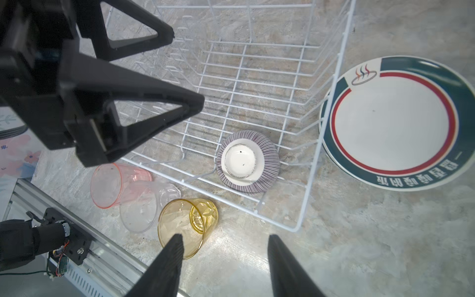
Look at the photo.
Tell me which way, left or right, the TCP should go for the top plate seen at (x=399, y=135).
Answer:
Right
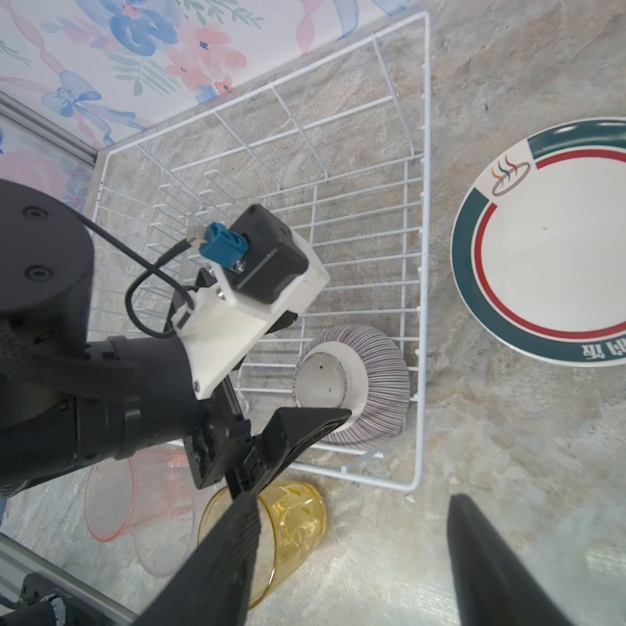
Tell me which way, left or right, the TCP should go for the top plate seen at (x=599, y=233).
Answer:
Right
